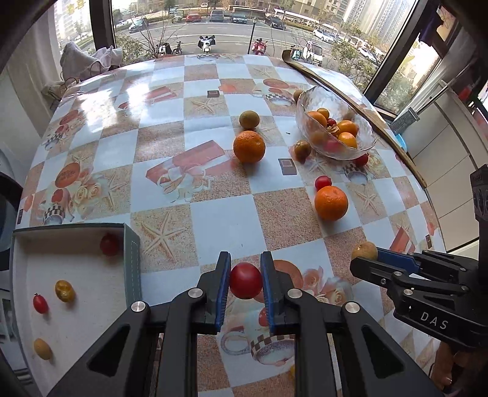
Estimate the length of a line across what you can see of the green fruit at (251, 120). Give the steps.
Actual span ~ 2.8 cm
Edge pixels: (238, 120), (260, 120)
Apparent span = 260 - 238 = 22 px
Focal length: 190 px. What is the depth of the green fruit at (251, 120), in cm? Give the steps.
Distance = focal length * actual span / apparent span = 190 * 2.8 / 22 = 24.2 cm
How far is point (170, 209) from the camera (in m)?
0.179
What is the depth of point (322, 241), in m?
0.191
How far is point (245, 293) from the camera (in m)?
0.106
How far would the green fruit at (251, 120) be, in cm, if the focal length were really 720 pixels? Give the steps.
Distance = focal length * actual span / apparent span = 720 * 2.8 / 22 = 91.6 cm
